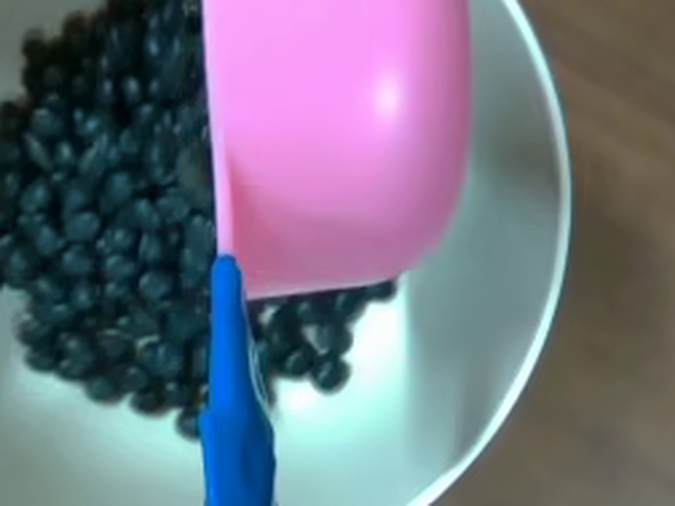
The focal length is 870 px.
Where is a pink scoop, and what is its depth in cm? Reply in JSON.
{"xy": [336, 12], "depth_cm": 12.7}
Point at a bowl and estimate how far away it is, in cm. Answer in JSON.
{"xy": [57, 475], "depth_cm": 21.2}
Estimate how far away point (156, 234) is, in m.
0.23
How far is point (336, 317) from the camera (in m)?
0.24
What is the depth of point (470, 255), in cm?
21.6
